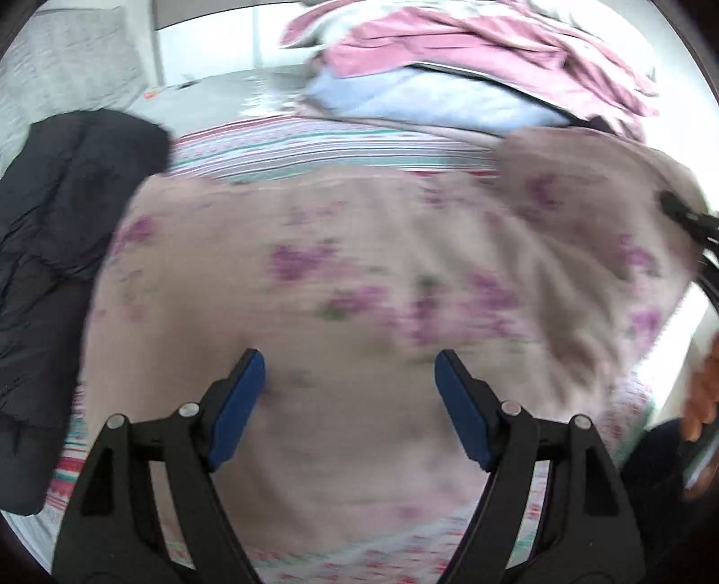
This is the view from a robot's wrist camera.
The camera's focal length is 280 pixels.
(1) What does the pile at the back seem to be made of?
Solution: It looks like soft fabric.
(2) need distance the patterned bed sheet seen at column 288, row 153 to pixel column 496, row 105
I need it in cm. Reply in plain English.
Solution: In the real scene, the patterned bed sheet seen at column 288, row 153 and pixel column 496, row 105 are separated by 40.4 cm, point to point.
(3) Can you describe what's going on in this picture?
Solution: A floral cloth is spread over a bed with a striped, patterned cover, and its upper right corner is pulled up near a dark gripper at the right edge. Folded pink and blue fabrics are piled at the back, and a dark puffy item lies on the left. Two black gripper fingers with blue pads reach in from the bottom.
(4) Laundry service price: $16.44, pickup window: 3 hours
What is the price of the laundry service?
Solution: The laundry service costs $16.44.
